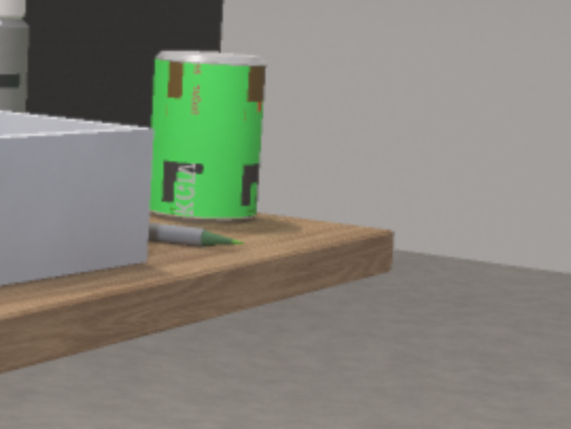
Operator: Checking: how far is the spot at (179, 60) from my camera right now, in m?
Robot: 1.181m
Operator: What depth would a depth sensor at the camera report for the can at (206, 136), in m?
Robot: 1.182m
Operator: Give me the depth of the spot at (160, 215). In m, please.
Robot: 1.202m
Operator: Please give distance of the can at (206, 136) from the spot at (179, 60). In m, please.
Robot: 0.053m
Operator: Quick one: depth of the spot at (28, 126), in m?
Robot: 1.041m
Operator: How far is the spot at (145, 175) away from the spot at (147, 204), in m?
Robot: 0.017m
